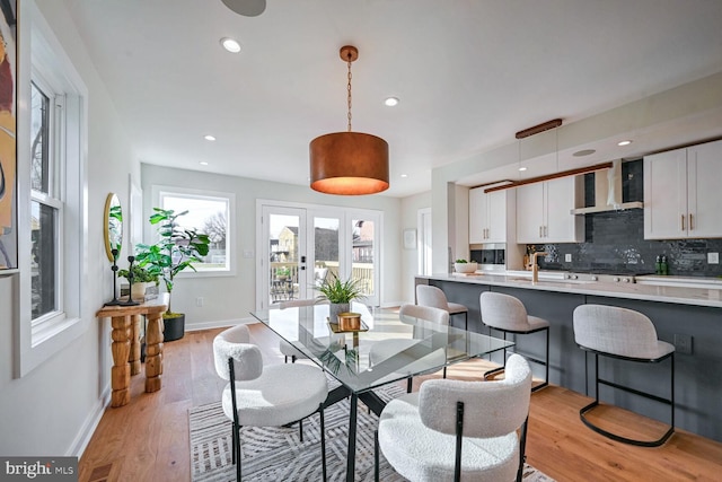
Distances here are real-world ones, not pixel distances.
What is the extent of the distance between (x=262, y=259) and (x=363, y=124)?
3.06 m

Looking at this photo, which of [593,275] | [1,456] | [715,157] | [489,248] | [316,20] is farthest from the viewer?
[489,248]

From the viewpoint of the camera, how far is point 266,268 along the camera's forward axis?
209 inches

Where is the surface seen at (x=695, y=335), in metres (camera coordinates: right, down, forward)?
(2.15, 0.61, 2.05)

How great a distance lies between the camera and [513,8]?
1.65 meters

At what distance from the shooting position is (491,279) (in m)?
3.38

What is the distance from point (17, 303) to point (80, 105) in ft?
4.42

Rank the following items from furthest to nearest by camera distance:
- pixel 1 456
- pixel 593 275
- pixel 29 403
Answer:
pixel 593 275, pixel 29 403, pixel 1 456

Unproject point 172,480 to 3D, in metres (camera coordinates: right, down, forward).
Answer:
(-0.97, 1.23, 1.64)

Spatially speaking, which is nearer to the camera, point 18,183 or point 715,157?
point 18,183

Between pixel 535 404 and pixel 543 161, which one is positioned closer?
pixel 535 404

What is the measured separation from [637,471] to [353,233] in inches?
200

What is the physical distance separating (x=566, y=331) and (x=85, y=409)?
3.57 metres

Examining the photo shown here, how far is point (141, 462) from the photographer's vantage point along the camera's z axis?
1776 millimetres

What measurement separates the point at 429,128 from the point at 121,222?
3.08m

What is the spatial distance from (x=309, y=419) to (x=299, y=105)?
8.12 ft

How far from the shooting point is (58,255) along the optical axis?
185 centimetres

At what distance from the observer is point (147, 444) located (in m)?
1.94

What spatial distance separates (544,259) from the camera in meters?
4.87

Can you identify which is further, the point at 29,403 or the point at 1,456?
the point at 29,403

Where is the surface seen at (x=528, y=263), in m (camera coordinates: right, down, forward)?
(2.56, 0.34, 4.86)

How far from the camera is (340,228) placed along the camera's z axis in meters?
6.12

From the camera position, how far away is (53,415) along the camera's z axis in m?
1.57
